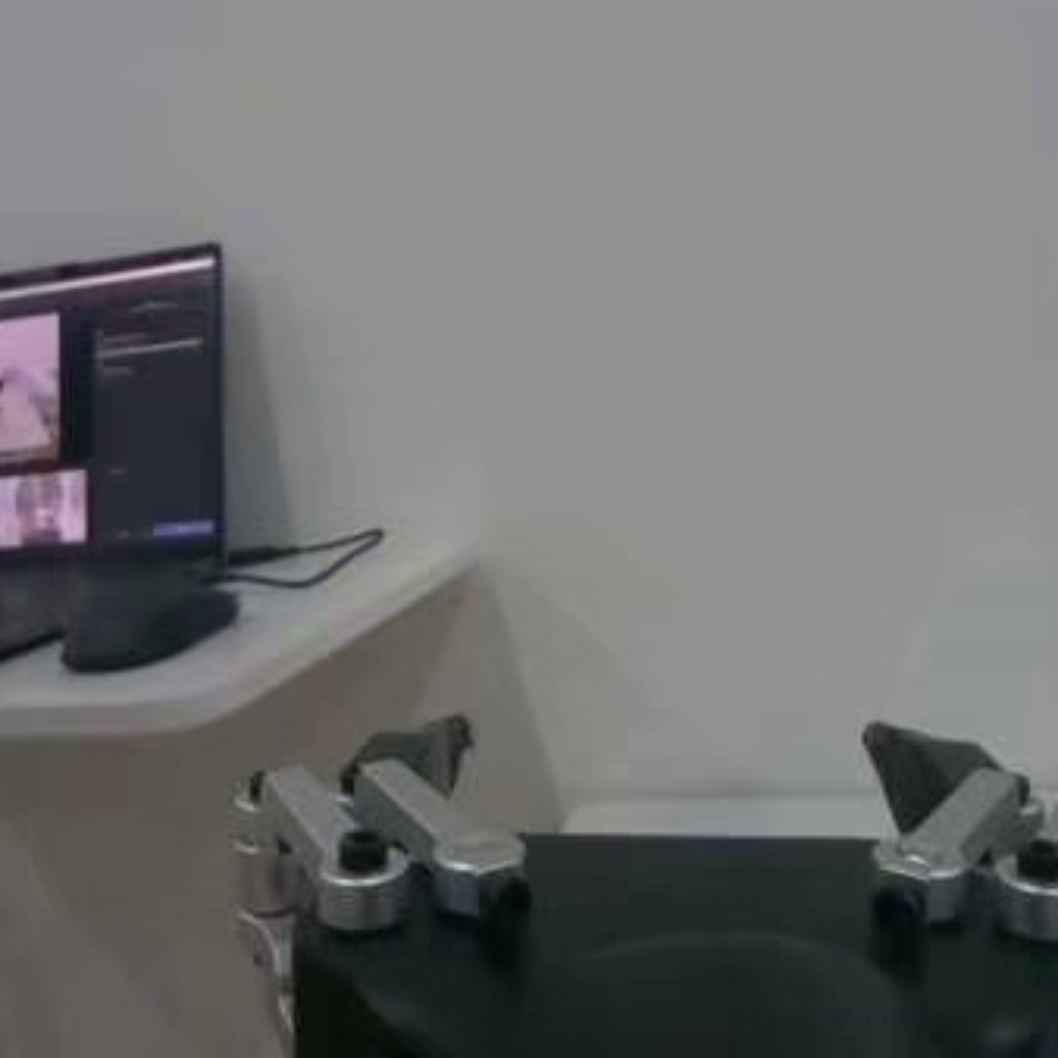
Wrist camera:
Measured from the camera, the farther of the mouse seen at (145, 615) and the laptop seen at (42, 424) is the laptop.
